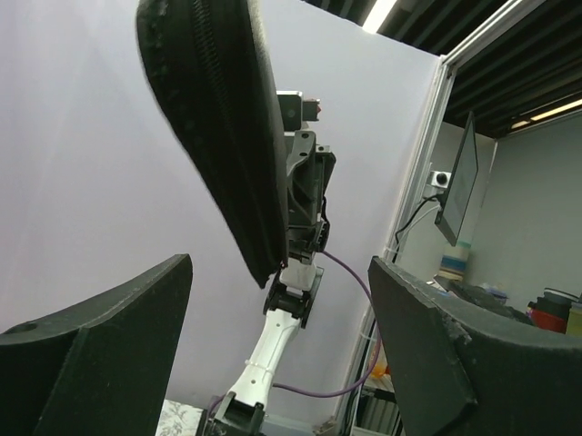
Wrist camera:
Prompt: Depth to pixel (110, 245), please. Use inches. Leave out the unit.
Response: 31.0

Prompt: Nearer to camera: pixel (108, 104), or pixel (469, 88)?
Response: pixel (108, 104)

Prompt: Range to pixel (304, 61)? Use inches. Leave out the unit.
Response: 32.3

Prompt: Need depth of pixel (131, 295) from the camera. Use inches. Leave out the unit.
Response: 3.8

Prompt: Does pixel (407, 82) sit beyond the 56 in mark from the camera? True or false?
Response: false

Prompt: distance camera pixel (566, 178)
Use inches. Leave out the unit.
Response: 116.5

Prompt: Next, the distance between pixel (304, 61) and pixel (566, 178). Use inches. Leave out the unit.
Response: 124.6

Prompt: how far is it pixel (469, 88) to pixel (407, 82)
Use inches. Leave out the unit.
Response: 110.7

